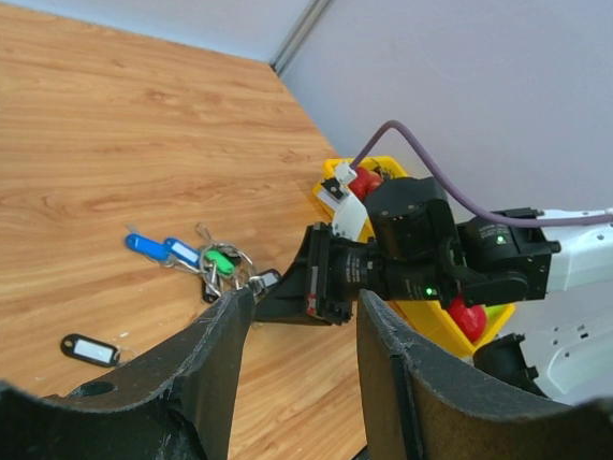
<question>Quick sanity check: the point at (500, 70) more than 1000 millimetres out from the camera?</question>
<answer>no</answer>
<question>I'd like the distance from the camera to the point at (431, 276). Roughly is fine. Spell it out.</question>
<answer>four hundred eighteen millimetres</answer>
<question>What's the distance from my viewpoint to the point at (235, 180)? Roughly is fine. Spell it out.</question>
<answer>six hundred seventy-three millimetres</answer>
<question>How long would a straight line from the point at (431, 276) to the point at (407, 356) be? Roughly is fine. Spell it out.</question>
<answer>three hundred forty millimetres</answer>
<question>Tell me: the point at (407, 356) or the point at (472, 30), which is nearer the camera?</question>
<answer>the point at (407, 356)</answer>
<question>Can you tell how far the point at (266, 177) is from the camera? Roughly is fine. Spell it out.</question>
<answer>seven hundred twenty-seven millimetres</answer>
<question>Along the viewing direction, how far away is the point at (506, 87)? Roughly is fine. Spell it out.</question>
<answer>eight hundred seven millimetres</answer>
